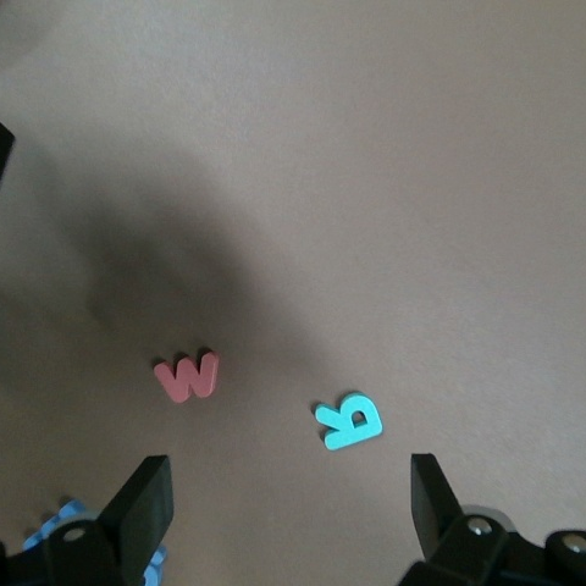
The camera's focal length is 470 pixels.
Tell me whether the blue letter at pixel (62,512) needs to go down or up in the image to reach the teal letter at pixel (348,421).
up
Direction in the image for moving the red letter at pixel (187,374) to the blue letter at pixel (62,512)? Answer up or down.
down
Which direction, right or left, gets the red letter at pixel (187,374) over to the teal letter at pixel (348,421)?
right
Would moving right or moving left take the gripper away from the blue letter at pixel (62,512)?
right
